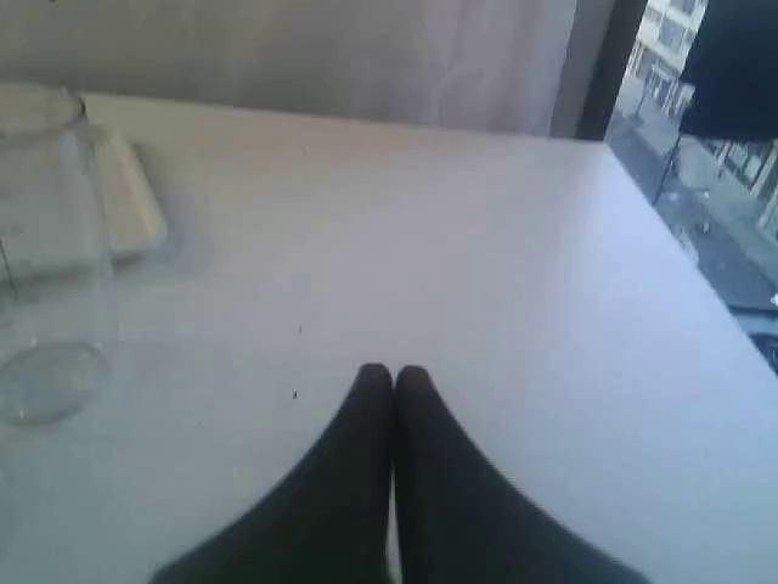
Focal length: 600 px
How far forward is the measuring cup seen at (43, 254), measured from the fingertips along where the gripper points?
15.7 cm along the approach axis.
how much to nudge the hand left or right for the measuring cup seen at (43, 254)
From here, 15.4 cm to the left.
